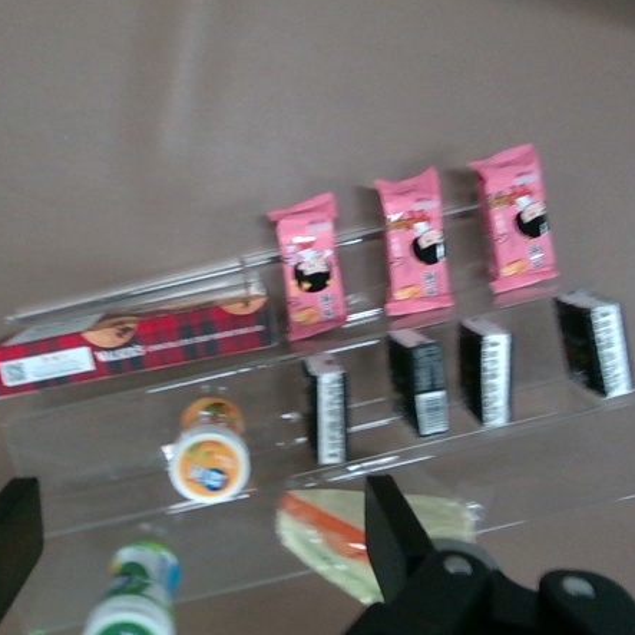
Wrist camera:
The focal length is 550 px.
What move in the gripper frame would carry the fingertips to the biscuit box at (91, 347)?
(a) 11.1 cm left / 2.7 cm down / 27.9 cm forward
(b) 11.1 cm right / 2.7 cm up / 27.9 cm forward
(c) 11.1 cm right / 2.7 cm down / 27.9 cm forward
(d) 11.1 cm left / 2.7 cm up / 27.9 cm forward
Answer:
a
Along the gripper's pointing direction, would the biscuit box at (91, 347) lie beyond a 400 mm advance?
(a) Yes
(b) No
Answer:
b
